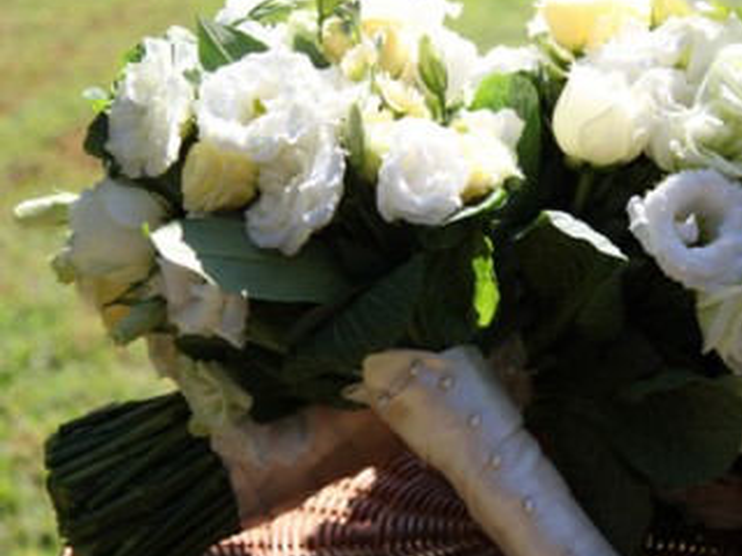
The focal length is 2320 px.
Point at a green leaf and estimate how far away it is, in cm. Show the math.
Location: (251, 262)
Endpoints: (151, 235), (351, 290)
Size in pixels = √((351 - 151)² + (290 - 235)²) = 207 px
Actual size ≈ 8.3 cm
Distance = focal length · actual size / size in pixels = 2320 · 8.3 / 207 = 93.0 cm
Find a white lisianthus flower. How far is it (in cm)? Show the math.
Location: (267, 103)
Endpoints: (198, 116), (348, 91)
Size in pixels = √((348 - 198)² + (116 - 91)²) = 152 px
Actual size ≈ 6.1 cm
Distance = focal length · actual size / size in pixels = 2320 · 6.1 / 152 = 93.1 cm
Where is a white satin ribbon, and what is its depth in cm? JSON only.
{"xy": [495, 469], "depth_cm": 96.1}
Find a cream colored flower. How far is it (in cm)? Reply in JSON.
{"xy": [699, 230], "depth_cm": 93.9}
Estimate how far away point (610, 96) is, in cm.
94.0
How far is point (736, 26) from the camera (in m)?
0.989
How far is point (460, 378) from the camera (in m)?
0.955
